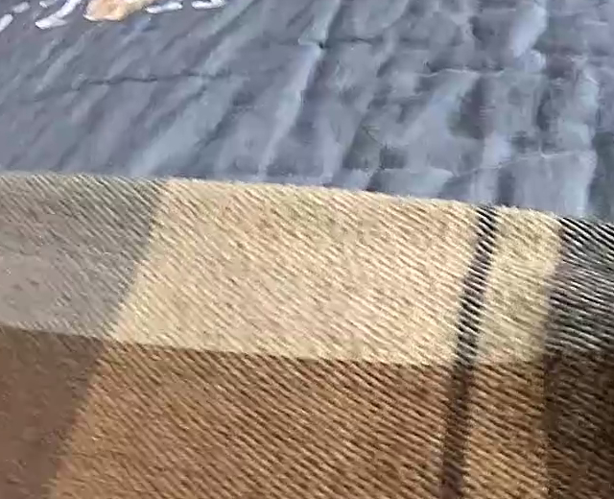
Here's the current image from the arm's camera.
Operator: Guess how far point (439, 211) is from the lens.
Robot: Point (439, 211) sits about 0.218 meters away.
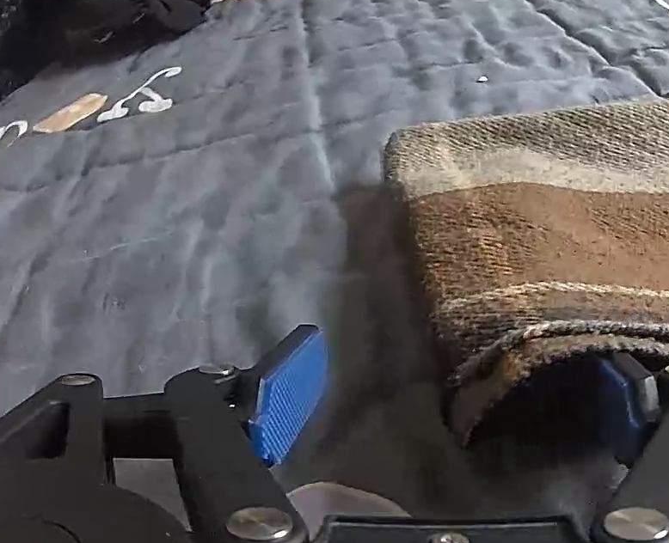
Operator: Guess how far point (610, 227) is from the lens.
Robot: Point (610, 227) sits about 0.201 meters away.
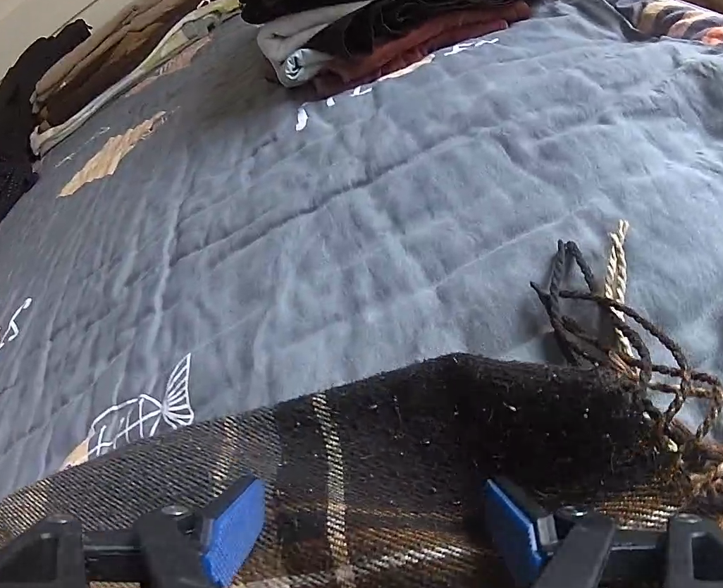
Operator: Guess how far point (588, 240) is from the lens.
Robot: Point (588, 240) sits about 0.210 meters away.
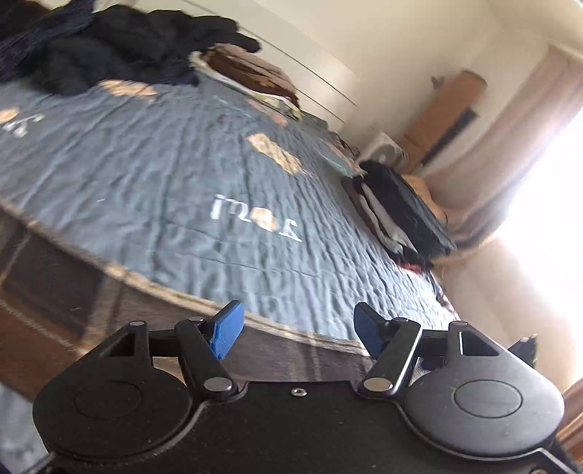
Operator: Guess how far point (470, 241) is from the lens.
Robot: Point (470, 241) sits about 1.412 meters away.
